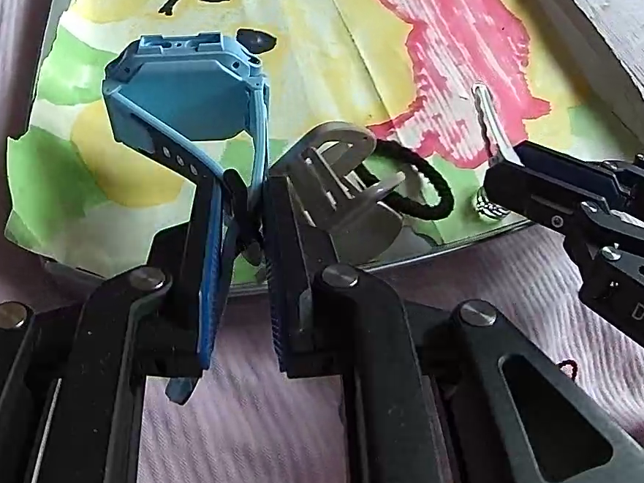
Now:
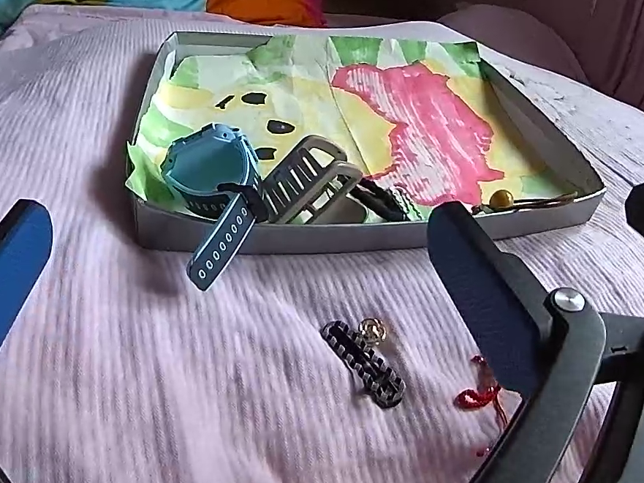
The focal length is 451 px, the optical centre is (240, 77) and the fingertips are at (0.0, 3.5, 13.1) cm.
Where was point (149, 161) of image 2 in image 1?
[59, 140]
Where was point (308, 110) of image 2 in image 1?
[292, 6]
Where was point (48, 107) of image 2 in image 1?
out of view
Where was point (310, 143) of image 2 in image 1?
[317, 140]
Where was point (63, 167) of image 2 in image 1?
out of view
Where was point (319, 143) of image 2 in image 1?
[329, 134]
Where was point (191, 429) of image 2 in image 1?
out of view
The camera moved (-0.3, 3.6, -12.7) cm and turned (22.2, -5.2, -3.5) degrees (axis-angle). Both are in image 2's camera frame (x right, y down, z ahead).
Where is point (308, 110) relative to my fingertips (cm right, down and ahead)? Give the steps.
Match in image 1: (292, 6)
Lens distortion: small
Without the rotation = (292, 6) rotated by (-22.2, 5.2, 3.5) degrees = (335, 188)
Disparity in y = 188 - 110 = 78 px
Pixels from centre = 188 - 77 = 111 px
Depth = (focal length × move down - pixels from centre × move ahead) / disparity = (451 × 3.6 - 111 × (-12.7)) / 78 = (1623.6 - (-1409.7)) / 78 = 3033.3 / 78 = 38.9 cm
Right of the camera = (x - centre x) × depth / focal length = (308 - 240) × 38.9 / 451 = 5.9 cm
Down from the camera = (y - centre y) × depth / focal length = (110 - 77) × 38.9 / 451 = 2.8 cm
From the fingertips = (right, down, depth) - fingertips = (5.9, 2.8, 38.9) - (0.0, 3.5, 13.1) = (5.9, -0.7, 25.8) cm
Would the fingertips close on that exact spot? no
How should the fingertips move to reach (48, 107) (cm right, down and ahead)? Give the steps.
Match in image 1: out of view, so can't triangulate
Estimated depth ≈ 30.2 cm
Right of the camera ≈ -13.8 cm
Down from the camera ≈ 2.2 cm
From the fingertips = (right, down, depth) - fingertips = (-13.8, 2.2, 30.2) - (0.0, 3.5, 13.1) = (-13.8, -1.3, 17.1) cm
Would the fingertips close on that exact spot? no
